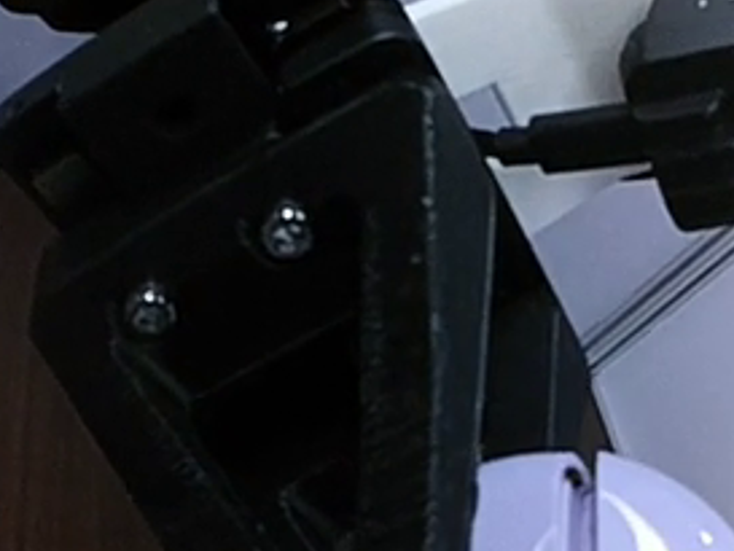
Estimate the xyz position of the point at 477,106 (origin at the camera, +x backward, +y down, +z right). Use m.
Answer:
(-0.152, -0.029, 0.018)

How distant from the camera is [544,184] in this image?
155 mm

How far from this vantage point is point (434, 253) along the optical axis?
0.102 m

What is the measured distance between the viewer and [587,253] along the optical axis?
87.6 cm

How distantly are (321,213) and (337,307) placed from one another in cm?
1.4

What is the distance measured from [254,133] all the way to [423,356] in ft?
0.153

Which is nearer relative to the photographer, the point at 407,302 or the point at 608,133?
the point at 407,302

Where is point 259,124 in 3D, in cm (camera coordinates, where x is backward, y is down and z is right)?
(-12.5, -2.1, -1.5)

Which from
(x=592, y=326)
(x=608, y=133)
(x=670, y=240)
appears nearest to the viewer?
(x=608, y=133)

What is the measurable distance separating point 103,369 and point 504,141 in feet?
0.244

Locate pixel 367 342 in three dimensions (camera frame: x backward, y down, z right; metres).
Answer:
(-0.100, 0.007, 0.000)

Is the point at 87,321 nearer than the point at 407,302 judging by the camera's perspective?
No

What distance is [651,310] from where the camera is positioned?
3.030ft

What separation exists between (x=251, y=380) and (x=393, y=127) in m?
0.042

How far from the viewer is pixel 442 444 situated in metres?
0.091

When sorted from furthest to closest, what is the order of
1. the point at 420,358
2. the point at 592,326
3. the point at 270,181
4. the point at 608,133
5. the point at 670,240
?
the point at 592,326
the point at 670,240
the point at 608,133
the point at 270,181
the point at 420,358

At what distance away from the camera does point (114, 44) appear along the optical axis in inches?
5.03

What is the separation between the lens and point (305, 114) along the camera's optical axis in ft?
0.402

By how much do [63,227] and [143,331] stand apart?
1.18 inches

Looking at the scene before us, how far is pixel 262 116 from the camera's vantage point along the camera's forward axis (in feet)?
0.409

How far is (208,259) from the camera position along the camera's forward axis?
0.118 metres

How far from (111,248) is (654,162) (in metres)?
0.079

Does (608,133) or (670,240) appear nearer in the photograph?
(608,133)
